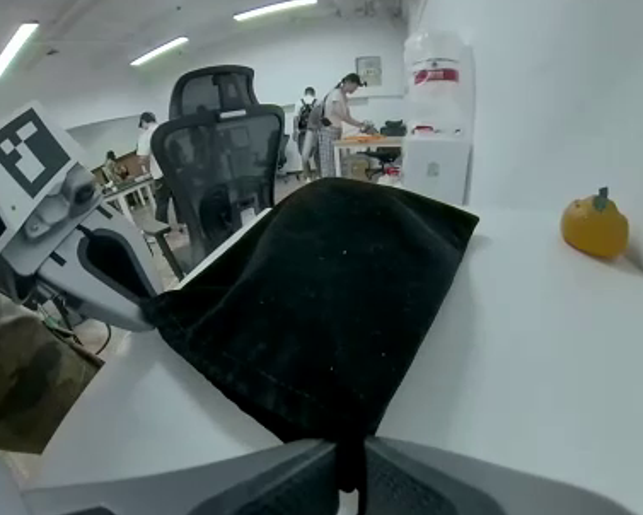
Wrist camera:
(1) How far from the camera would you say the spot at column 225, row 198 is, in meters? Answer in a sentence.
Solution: The spot at column 225, row 198 sits 1.000 meters from the camera.
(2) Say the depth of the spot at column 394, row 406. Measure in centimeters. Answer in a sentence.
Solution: From the lens, the spot at column 394, row 406 is about 12.9 centimeters away.
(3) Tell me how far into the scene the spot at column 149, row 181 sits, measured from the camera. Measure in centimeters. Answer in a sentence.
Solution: From where the picture was taken, the spot at column 149, row 181 is about 354.9 centimeters away.
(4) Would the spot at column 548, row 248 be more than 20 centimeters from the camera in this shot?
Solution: Yes
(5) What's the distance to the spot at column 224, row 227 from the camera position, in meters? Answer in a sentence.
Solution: Relative to the camera, the spot at column 224, row 227 sits at a depth of 1.051 meters.
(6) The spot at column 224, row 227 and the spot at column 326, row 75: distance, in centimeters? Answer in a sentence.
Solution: Taking depth into account, the spot at column 224, row 227 and the spot at column 326, row 75 are 457.7 centimeters apart.
